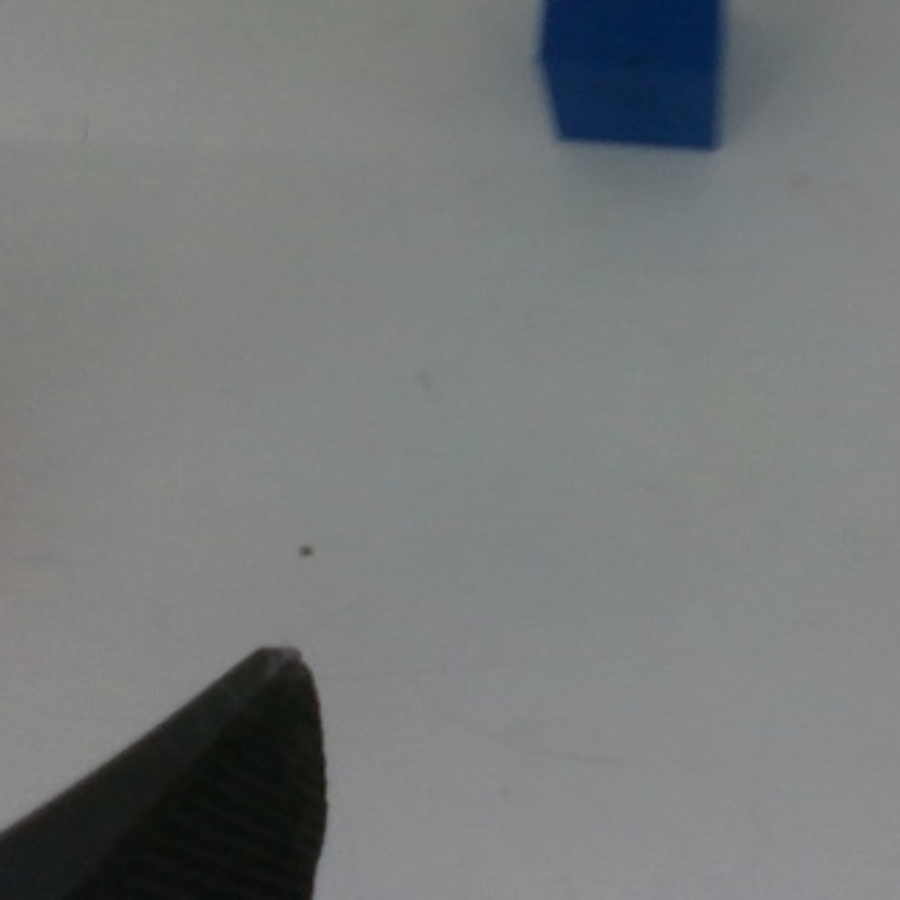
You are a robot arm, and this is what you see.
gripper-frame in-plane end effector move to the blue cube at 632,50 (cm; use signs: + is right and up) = -0.7, 4.5
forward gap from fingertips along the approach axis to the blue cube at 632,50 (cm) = 23.7
